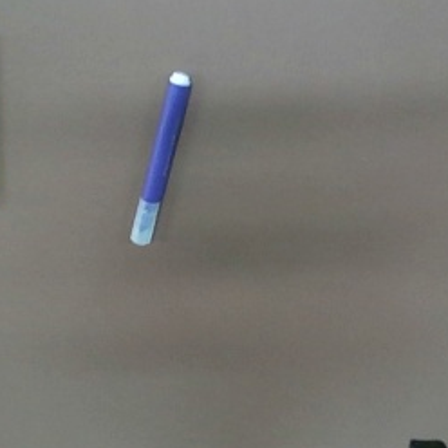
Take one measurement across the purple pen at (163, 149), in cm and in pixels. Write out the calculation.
True size ≈ 13.5 cm
Opposite edges: (140, 245), (183, 73)
Size in pixels = √((183 − 140)² + (245 − 73)²) = 177 px
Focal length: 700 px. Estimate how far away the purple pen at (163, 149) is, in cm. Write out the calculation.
Depth = focal length × true size / size in pixels = 700 × 13.5 / 177 = 53.4 cm
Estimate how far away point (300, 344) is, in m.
0.56
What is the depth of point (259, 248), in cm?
53.1
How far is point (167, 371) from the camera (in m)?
0.57
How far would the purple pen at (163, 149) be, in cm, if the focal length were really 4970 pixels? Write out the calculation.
Depth = focal length × true size / size in pixels = 4970 × 13.5 / 177 = 379.1 cm
